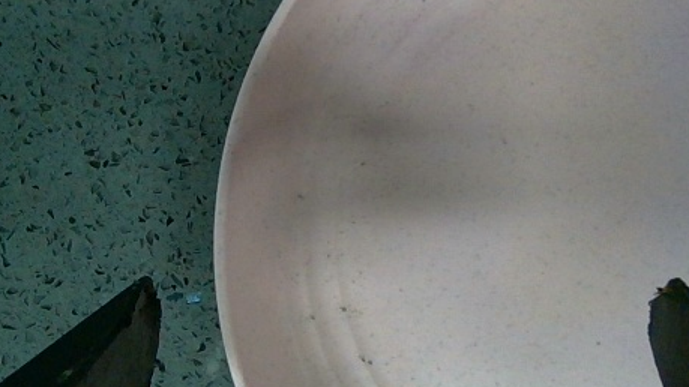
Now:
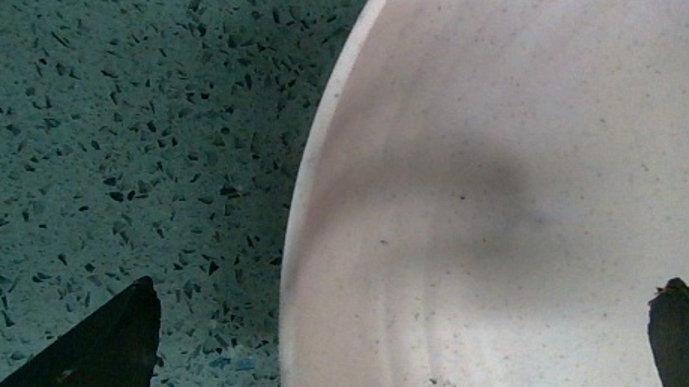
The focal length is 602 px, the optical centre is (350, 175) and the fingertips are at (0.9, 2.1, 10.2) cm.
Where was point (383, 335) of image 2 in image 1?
[301, 270]
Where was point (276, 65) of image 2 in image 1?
[220, 64]
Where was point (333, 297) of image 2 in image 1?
[260, 237]
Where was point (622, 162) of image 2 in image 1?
[486, 137]
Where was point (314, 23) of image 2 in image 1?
[248, 33]
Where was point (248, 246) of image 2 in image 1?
[197, 204]
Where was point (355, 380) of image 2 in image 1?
[279, 303]
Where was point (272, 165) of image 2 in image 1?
[216, 141]
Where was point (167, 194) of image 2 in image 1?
[134, 162]
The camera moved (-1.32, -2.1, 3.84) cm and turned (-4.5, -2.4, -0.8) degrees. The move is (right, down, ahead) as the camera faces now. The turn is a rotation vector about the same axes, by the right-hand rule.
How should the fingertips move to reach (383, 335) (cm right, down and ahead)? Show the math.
Match in image 1: (301, 270)
Lens distortion: small
With the camera's turn undone = (301, 270) rotated by (4.5, 2.4, 0.8) degrees = (326, 221)
Disparity in y = 221 − 335 = -114 px
Pixels from centre = 221 − 175 = 46 px
Depth = (focal length × move down − pixels from centre × move ahead) ÷ disparity = (602 × (-2.1) − 46 × 3.84) ÷ (-114) = (-1264.2 − 176.64) ÷ (-114) = -1440.84 ÷ (-114) = 12.6 cm
Right of the camera = (x − centre x) × depth ÷ focal length = (383 − 350) × 12.6 ÷ 602 = 0.7 cm
Down from the camera = (y − centre y) × depth ÷ focal length = (335 − 175) × 12.6 ÷ 602 = 3.3 cm
From the fingertips = (right, down, depth) − fingertips = (0.7, 3.3, 12.6) − (0.9, 2.1, 10.2) = (-0.2, 1.2, 2.4) cm
Would closing now pinch that exact spot? no
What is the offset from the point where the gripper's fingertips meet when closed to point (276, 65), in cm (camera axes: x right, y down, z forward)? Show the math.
Match in image 1: (220, 64)
Lens distortion: small
With the camera's turn undone = (220, 64) rotated by (4.5, 2.4, 0.8) degrees = (246, 14)
Disparity in y = 14 − 65 = -51 px
Pixels from centre = 14 − 175 = -161 px
Depth = (focal length × move down − pixels from centre × move ahead) ÷ disparity = (602 × (-2.1) − (-161) × 3.84) ÷ (-51) = (-1264.2 − (-618.24)) ÷ (-51) = -645.96 ÷ (-51) = 12.7 cm
Right of the camera = (x − centre x) × depth ÷ focal length = (276 − 350) × 12.7 ÷ 602 = -1.6 cm
Down from the camera = (y − centre y) × depth ÷ focal length = (65 − 175) × 12.7 ÷ 602 = -2.3 cm
From the fingertips = (right, down, depth) − fingertips = (-1.6, -2.3, 12.7) − (0.9, 2.1, 10.2) = (-2.5, -4.4, 2.5) cm
Would closing now pinch that exact spot? no
